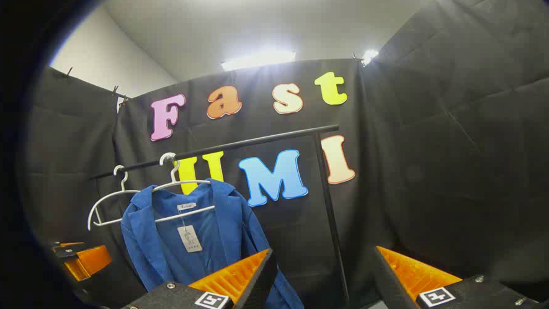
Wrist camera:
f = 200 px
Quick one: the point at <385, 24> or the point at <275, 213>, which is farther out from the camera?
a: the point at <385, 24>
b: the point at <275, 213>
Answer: a
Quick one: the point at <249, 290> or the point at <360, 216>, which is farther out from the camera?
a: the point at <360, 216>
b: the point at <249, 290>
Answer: a
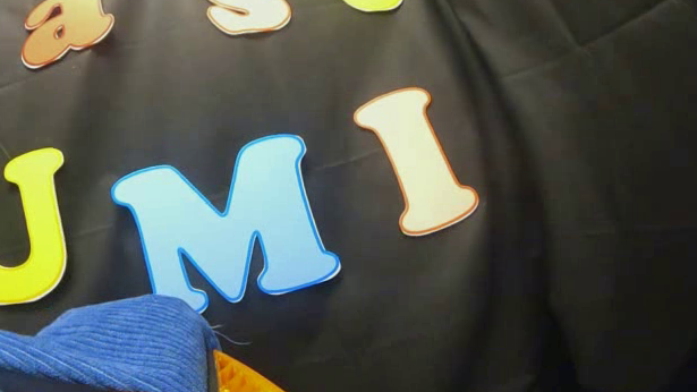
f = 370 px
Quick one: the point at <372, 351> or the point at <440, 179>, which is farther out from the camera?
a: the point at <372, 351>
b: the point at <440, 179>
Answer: b
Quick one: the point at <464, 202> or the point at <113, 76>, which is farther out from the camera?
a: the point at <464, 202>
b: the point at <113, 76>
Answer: a
